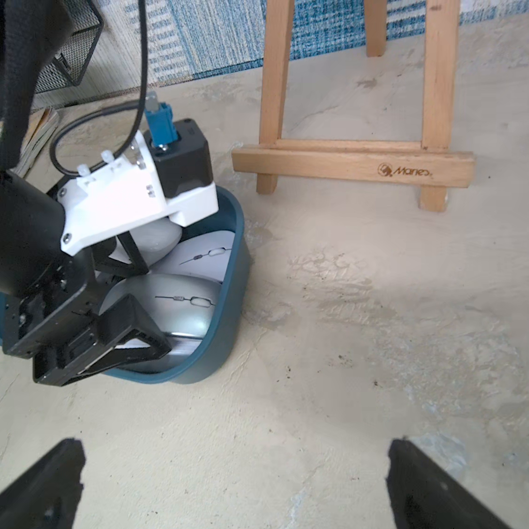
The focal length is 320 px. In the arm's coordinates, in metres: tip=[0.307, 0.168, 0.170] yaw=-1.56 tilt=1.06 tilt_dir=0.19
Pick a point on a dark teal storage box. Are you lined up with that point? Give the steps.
Dark teal storage box: pixel (216, 346)
Spot straight below the gripper: (305, 482)
Error right in the image ~ -0.051 m
Error up in the image ~ 0.082 m
Image right, in the arm's axes = (cos(yaw), sin(yaw)) = (cos(-1.56), sin(-1.56)) = (0.011, -1.000)
Image up, in the arm's axes = (-sin(yaw), cos(yaw)) = (1.000, 0.011)
Move = error right * image right + error up * image up = -0.051 * (0.011, -1.000) + 0.082 * (1.000, 0.011) = (0.081, 0.052) m
Goal = tip + move = (0.307, 0.168) + (0.081, 0.052) = (0.388, 0.220) m
Length of the move = sqrt(0.081**2 + 0.052**2) = 0.096 m
Lined up (within 0.02 m)? 0.096 >= 0.02, so no
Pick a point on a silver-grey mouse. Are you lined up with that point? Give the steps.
Silver-grey mouse: pixel (179, 299)
Spot straight below the gripper: (305, 482)
Error right in the image ~ -0.080 m
Error up in the image ~ 0.117 m
Image right, in the arm's axes = (cos(yaw), sin(yaw)) = (cos(-1.56), sin(-1.56)) = (0.011, -1.000)
Image up, in the arm's axes = (-sin(yaw), cos(yaw)) = (1.000, 0.011)
Move = error right * image right + error up * image up = -0.080 * (0.011, -1.000) + 0.117 * (1.000, 0.011) = (0.116, 0.081) m
Goal = tip + move = (0.307, 0.168) + (0.116, 0.081) = (0.423, 0.249) m
Length of the move = sqrt(0.116**2 + 0.081**2) = 0.141 m
Lined up (within 0.02 m)? 0.141 >= 0.02, so no
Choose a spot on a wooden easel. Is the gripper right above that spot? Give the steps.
Wooden easel: pixel (424, 163)
Spot straight below the gripper: (305, 482)
Error right in the image ~ 0.116 m
Error up in the image ~ 0.185 m
Image right, in the arm's axes = (cos(yaw), sin(yaw)) = (cos(-1.56), sin(-1.56)) = (0.011, -1.000)
Image up, in the arm's axes = (-sin(yaw), cos(yaw)) = (1.000, 0.011)
Move = error right * image right + error up * image up = 0.116 * (0.011, -1.000) + 0.185 * (1.000, 0.011) = (0.186, -0.114) m
Goal = tip + move = (0.307, 0.168) + (0.186, -0.114) = (0.493, 0.054) m
Length of the move = sqrt(0.186**2 + (-0.114)**2) = 0.218 m
Lined up (within 0.02 m)? 0.218 >= 0.02, so no
